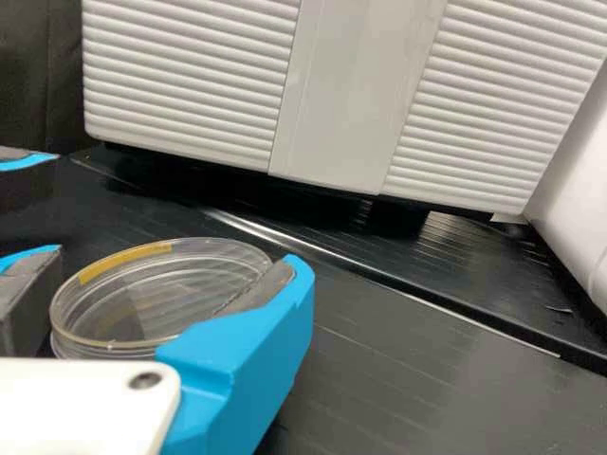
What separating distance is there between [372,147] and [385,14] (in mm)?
75

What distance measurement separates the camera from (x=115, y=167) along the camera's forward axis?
0.963 feet

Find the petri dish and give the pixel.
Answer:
(156, 299)

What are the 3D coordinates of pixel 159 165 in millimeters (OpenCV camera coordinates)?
(-108, -46, 309)

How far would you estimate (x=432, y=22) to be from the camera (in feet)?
0.752

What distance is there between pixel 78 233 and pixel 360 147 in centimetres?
17.2

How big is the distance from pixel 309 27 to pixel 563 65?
0.152 m

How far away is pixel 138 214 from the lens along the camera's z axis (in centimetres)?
25.2

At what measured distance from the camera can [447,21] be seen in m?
0.230

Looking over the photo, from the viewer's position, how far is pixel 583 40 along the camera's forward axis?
9.42 inches

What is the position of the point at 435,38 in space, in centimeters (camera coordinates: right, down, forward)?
(7.4, -10.6, 23.4)

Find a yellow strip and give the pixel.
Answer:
(123,258)

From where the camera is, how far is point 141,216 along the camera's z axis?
250 millimetres

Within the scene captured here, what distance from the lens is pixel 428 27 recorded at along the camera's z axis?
0.231m

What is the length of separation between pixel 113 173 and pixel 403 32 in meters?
0.206

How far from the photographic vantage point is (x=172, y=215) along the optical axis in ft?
0.846
